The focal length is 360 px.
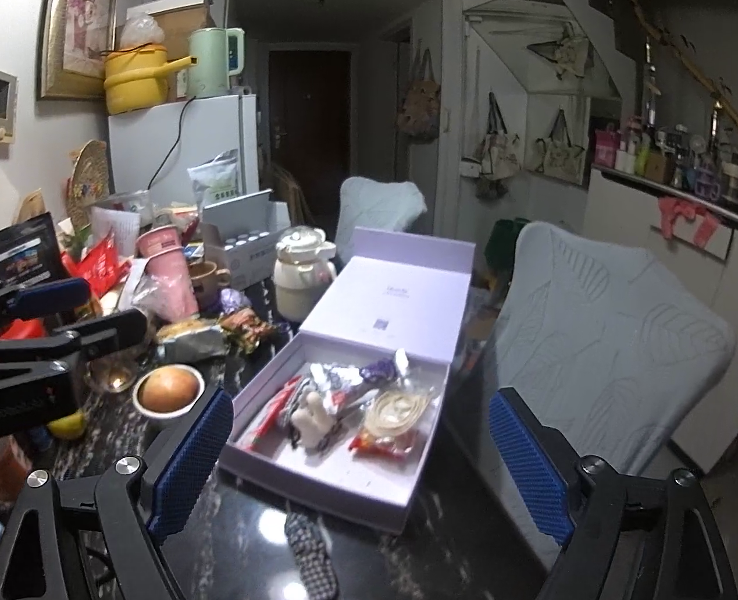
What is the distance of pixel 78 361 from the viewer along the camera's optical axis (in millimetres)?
104

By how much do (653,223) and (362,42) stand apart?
3.403 m

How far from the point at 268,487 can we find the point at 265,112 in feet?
12.651

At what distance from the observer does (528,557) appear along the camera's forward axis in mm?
259

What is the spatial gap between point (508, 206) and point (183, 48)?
202.9cm

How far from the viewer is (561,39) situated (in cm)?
169.1

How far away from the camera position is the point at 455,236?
2.170 meters

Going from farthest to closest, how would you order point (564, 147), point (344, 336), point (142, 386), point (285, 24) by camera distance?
point (285, 24) → point (564, 147) → point (344, 336) → point (142, 386)

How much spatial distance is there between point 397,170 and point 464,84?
1426 millimetres

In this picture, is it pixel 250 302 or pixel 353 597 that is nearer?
pixel 353 597

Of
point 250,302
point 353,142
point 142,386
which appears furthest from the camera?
point 353,142

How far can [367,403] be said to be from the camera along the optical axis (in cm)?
41.2

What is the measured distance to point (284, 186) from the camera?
1219 millimetres

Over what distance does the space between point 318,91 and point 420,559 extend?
4.042 meters

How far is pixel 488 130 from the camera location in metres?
1.900

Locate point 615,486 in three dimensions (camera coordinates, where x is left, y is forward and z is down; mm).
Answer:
(-60, 63, 46)

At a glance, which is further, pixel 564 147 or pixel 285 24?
pixel 285 24

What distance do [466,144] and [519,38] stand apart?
2.793 feet

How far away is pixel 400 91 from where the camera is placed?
280.4 cm

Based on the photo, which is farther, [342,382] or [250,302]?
[250,302]

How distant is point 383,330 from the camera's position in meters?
0.505

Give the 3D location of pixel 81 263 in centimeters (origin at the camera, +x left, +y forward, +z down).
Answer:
(59.0, 56.1, -6.9)

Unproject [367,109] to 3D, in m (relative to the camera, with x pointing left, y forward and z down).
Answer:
(0.010, 3.360, -1.974)
